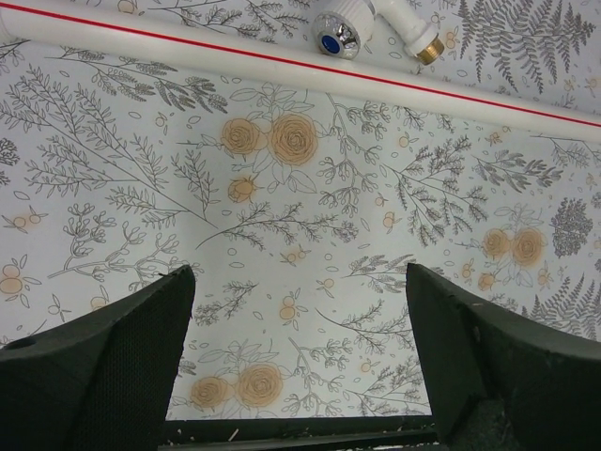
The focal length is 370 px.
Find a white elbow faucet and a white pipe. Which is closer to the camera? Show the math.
White elbow faucet: pixel (343, 28), depth ≈ 24.8 cm
White pipe: pixel (47, 21), depth ≈ 22.3 cm
Depths: 22.3 < 24.8
Closer to the camera: white pipe
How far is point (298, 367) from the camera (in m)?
0.312
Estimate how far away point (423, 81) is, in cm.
30.7
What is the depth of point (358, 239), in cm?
31.2
